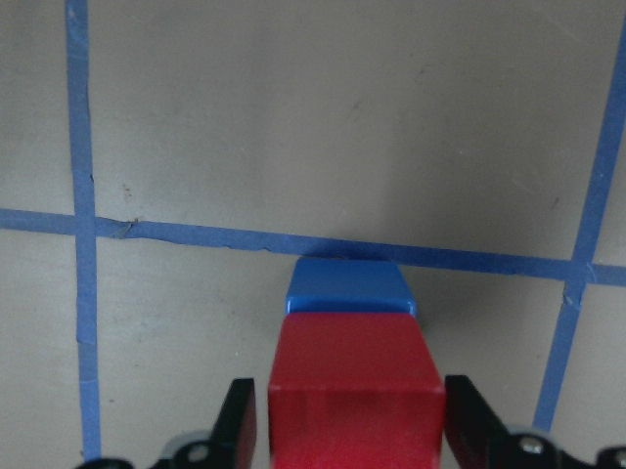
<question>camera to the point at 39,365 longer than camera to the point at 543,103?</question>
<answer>Yep.</answer>
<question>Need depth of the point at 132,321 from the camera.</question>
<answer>Approx. 22.7 cm.</answer>
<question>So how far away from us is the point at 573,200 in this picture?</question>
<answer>Approx. 20.7 cm.</answer>
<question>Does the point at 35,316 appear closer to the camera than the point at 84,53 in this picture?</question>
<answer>Nope.</answer>
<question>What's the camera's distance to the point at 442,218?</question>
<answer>Approx. 21.0 cm.</answer>
